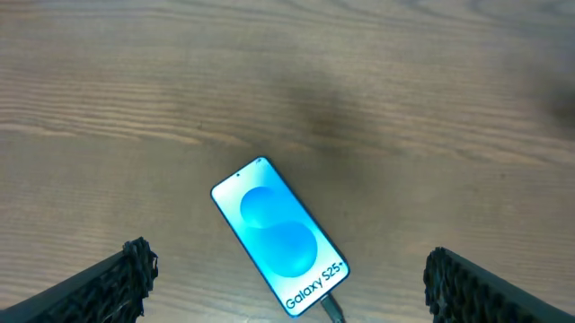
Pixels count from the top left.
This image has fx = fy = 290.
The forward distance from the fingertips along the gripper's axis to the phone seen at (298, 259) is 14.4 cm.
To line the gripper up with the phone seen at (298, 259), it needs to move 0.9 cm right.
